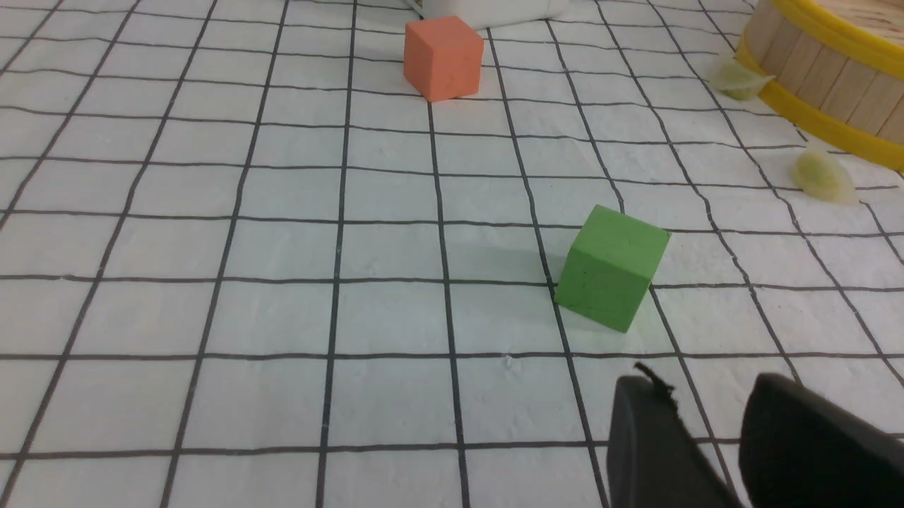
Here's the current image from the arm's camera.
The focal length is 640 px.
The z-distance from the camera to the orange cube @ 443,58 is 37.0 centimetres.
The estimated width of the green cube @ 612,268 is 3.5 centimetres.
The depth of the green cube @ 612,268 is 25.2 centimetres.
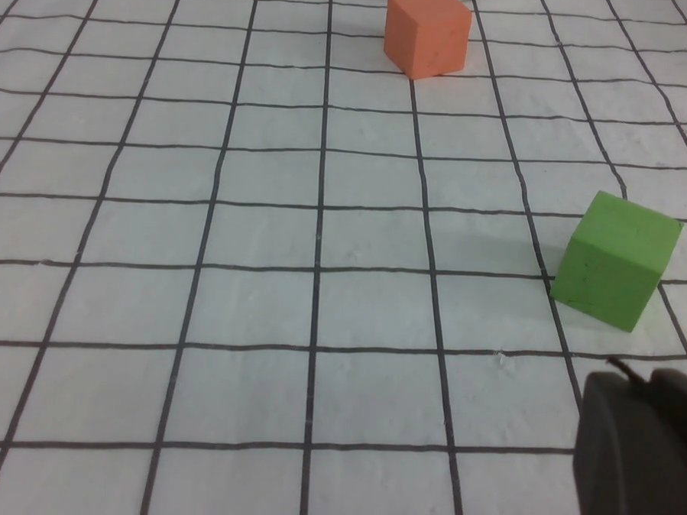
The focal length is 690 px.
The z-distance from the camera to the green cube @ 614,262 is 25.2 centimetres.
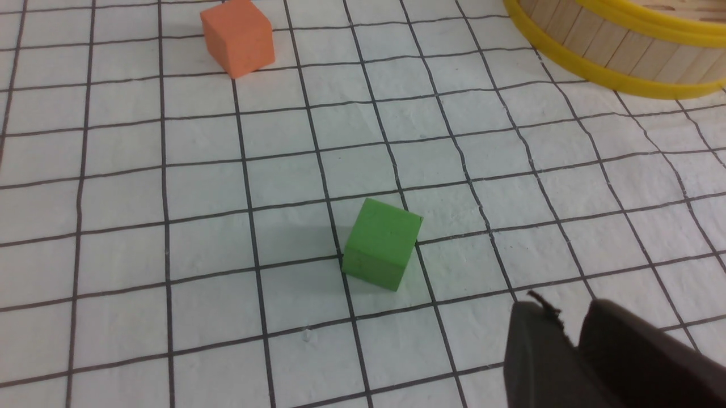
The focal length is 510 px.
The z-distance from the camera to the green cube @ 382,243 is 27.0 centimetres.
